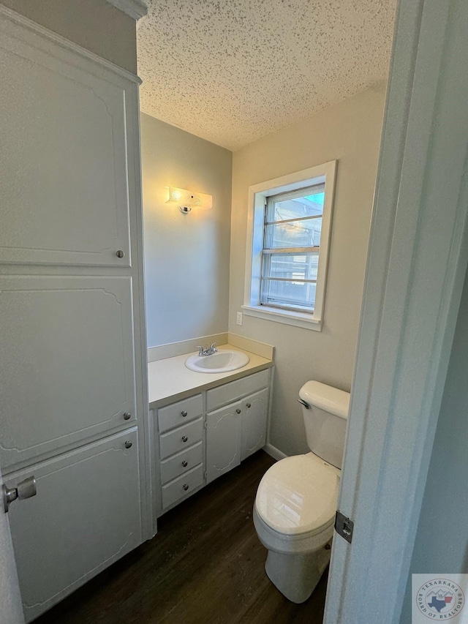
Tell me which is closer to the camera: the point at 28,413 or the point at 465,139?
the point at 465,139

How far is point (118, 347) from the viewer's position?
44.8 inches

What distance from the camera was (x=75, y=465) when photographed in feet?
3.54

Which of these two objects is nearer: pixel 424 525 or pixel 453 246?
pixel 453 246

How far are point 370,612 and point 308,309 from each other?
4.98ft

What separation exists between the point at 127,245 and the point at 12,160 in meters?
0.43

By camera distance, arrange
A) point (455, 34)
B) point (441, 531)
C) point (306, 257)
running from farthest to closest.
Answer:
1. point (306, 257)
2. point (441, 531)
3. point (455, 34)

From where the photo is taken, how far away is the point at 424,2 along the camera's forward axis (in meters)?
0.39

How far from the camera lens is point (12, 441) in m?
0.92

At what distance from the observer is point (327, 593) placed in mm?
597

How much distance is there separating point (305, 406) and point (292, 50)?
5.91 ft

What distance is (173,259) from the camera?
6.30ft

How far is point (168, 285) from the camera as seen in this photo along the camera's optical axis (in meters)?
1.92

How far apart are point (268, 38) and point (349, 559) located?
1776mm

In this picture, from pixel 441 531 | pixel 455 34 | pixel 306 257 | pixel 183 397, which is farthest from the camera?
pixel 306 257

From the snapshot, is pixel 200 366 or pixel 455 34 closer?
pixel 455 34

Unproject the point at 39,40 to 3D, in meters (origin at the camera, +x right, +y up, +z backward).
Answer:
(-0.63, 0.88, -0.83)

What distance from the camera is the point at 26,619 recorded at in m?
1.03

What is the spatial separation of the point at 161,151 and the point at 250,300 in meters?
1.25

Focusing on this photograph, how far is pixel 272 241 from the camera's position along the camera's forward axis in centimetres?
213

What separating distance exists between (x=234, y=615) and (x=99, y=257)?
5.52 ft

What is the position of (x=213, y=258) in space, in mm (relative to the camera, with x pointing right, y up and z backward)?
(-170, 450, -2166)

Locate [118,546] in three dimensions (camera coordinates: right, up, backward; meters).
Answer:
(-0.57, -1.15, -1.26)
